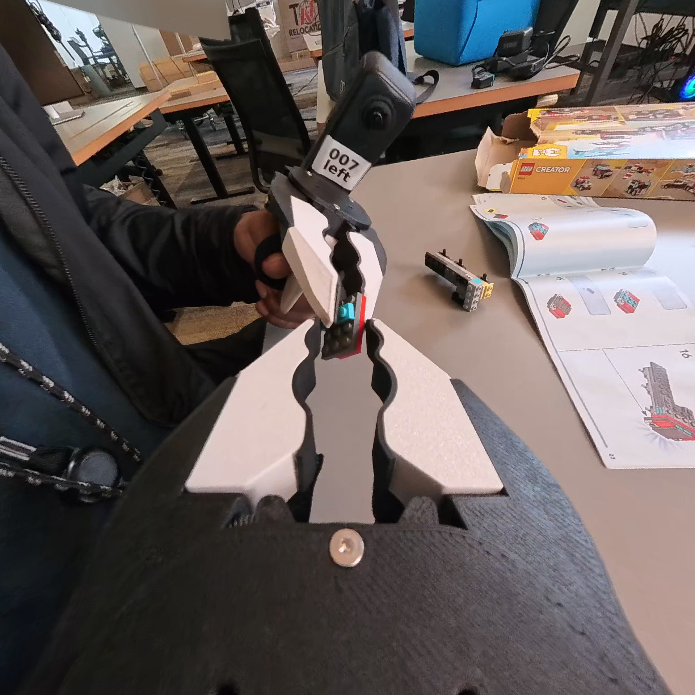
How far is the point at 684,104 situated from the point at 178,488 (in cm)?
71.1

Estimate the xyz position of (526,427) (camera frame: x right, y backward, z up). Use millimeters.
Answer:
(132, -215, -59)

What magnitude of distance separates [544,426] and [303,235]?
214 millimetres

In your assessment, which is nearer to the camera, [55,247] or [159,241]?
[55,247]

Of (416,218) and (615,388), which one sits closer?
(615,388)

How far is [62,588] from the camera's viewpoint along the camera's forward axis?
0.511ft

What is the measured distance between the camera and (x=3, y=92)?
0.699 ft

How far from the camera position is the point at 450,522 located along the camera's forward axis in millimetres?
62

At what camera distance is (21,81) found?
0.749 feet

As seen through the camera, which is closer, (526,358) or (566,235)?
(526,358)

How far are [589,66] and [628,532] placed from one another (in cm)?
339.7

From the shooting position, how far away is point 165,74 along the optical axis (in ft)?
11.44

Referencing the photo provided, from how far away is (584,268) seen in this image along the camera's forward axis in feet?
0.98

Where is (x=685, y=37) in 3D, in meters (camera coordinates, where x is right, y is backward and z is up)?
(2.145, -1.851, 1.968)

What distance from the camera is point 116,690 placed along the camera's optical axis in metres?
0.04

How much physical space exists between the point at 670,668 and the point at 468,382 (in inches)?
6.71

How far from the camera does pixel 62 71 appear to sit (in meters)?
1.45
